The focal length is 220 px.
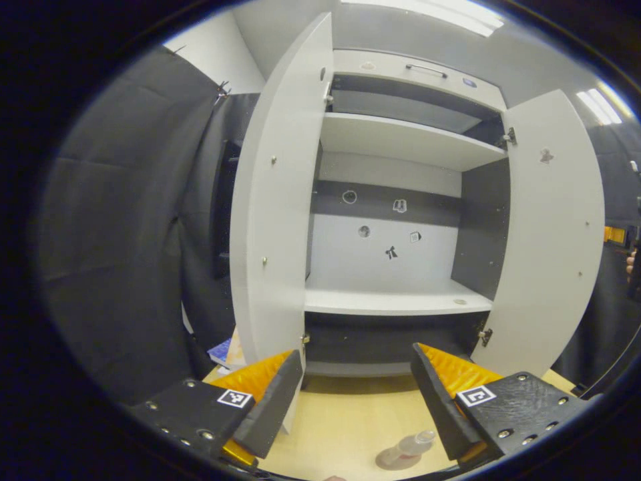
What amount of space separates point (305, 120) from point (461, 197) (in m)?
0.643

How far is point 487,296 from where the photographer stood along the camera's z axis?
1.430ft

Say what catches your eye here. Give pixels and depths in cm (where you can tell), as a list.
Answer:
- clear bottle (414,443)
- white cabinet (388,304): 43.7 cm
- round coaster (388,461)

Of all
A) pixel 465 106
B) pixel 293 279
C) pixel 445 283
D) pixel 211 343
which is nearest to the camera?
pixel 293 279

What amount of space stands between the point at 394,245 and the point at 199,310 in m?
0.932

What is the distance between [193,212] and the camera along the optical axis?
0.850 metres

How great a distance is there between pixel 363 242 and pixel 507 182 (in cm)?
49.6

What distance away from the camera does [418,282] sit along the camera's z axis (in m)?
0.639

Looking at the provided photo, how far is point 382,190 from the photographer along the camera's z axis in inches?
25.97

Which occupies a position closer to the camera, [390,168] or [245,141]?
[245,141]

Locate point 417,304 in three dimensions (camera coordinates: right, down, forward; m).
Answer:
(0.220, 0.168, 0.433)

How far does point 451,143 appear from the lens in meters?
0.424

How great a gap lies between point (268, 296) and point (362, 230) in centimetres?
52.5

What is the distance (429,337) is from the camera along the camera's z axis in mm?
568

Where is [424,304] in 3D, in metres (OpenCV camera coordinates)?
(0.235, 0.169, 0.425)

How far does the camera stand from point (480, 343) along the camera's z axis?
0.391m

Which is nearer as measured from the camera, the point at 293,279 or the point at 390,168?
the point at 293,279

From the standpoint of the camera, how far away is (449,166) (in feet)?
1.937
